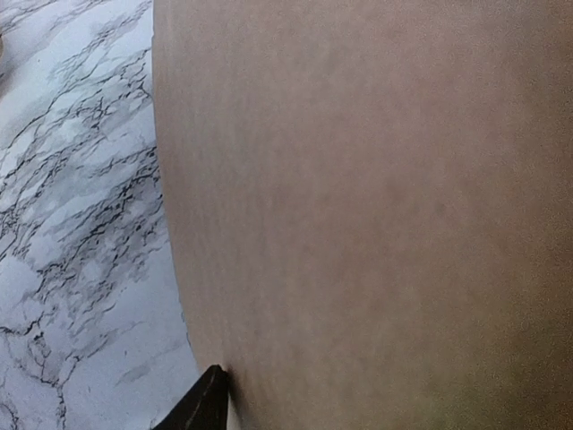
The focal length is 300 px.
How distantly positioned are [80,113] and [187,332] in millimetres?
150

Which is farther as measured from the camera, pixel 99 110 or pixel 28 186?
pixel 99 110

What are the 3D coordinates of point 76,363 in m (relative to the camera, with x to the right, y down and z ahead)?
(-0.105, 0.069, 0.110)

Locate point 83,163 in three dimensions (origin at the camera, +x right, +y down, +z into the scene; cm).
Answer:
(-12.0, -3.3, 14.4)

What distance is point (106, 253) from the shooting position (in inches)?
5.29

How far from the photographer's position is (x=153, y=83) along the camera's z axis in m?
0.17

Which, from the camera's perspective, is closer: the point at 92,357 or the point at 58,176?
the point at 92,357

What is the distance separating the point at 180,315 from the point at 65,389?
0.07 meters

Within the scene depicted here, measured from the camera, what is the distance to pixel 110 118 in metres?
0.16

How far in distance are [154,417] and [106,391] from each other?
0.086 ft

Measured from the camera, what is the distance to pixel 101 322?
0.12m

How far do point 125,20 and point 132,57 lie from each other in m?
0.06

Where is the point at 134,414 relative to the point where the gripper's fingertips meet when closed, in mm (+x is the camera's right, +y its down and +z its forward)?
(-77, 40, 19)

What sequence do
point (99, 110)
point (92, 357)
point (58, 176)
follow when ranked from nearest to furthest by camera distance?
point (92, 357), point (58, 176), point (99, 110)

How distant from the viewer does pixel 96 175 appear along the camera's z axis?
0.475ft

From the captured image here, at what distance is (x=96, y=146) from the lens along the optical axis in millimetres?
150

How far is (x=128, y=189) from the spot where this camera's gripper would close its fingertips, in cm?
12.8

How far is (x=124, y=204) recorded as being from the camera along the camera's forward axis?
146 mm

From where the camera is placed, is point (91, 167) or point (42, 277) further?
point (91, 167)

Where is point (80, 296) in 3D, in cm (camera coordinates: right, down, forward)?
(-10.6, 3.8, 12.2)

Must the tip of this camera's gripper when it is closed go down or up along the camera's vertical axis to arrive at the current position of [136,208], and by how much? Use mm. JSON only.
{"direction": "up", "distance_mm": 60}

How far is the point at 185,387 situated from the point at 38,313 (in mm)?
85

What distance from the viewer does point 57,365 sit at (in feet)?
0.35

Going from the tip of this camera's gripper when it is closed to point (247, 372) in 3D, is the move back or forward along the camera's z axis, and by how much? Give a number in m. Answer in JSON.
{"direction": "back", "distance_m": 0.020}

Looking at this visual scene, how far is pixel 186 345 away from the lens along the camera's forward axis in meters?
0.13

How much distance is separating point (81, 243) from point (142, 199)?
0.04 metres

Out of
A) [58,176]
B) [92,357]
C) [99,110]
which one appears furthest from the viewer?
[99,110]
